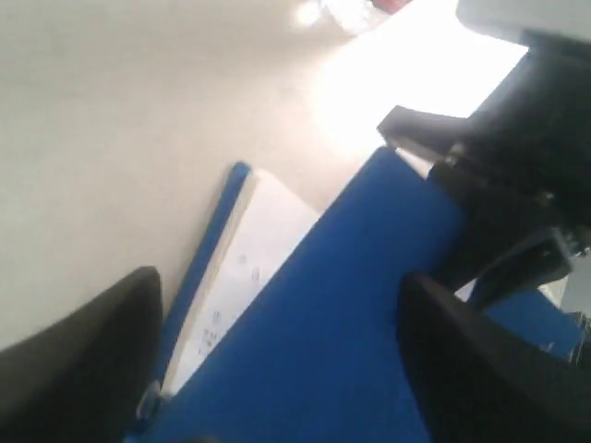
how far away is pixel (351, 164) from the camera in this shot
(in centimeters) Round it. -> Around 35 cm.
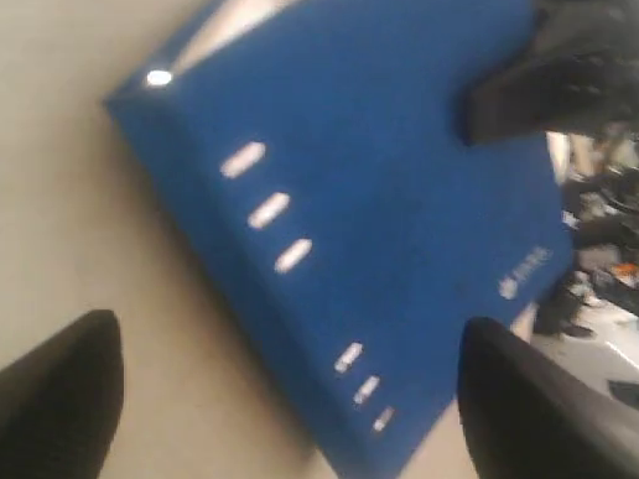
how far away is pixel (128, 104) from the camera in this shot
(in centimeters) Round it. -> Around 18 cm.
